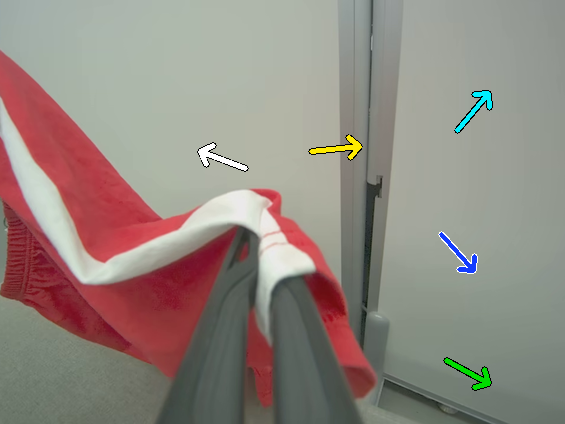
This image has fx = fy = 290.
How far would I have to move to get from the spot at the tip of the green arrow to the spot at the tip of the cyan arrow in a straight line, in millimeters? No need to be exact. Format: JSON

{"result_mm": 464}

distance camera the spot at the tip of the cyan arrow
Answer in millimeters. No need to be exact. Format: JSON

{"result_mm": 327}

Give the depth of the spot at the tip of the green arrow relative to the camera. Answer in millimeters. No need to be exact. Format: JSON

{"result_mm": 489}

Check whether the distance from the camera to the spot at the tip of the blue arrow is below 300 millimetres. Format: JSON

{"result": false}

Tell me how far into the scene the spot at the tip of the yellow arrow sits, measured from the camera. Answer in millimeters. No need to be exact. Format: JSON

{"result_mm": 409}

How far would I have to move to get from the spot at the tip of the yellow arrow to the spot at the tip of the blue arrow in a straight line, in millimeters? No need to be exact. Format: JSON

{"result_mm": 239}

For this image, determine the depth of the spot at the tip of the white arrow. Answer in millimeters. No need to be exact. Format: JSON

{"result_mm": 532}

